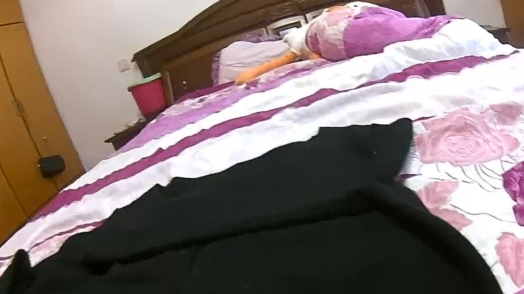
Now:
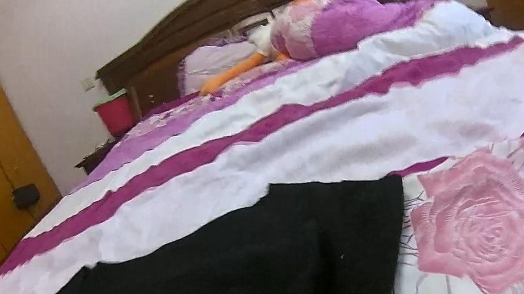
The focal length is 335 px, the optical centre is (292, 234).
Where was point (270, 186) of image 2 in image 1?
[320, 128]
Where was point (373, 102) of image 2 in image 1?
[394, 86]
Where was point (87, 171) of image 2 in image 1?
[116, 147]
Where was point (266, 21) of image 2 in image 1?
[299, 24]
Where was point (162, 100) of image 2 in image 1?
[195, 87]
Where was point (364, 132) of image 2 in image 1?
[386, 101]
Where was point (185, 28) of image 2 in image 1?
[222, 23]
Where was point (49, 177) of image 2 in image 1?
[75, 151]
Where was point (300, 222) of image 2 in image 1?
[344, 142]
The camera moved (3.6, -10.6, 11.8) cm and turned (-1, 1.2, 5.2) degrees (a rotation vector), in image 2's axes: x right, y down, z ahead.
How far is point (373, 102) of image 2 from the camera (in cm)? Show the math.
Match in image 1: (394, 86)
Lens distortion: too large to triangulate
Depth ≈ 37.1 cm
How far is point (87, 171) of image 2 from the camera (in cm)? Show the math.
Match in image 1: (116, 147)
Lens distortion: too large to triangulate
Depth ≈ 185.3 cm
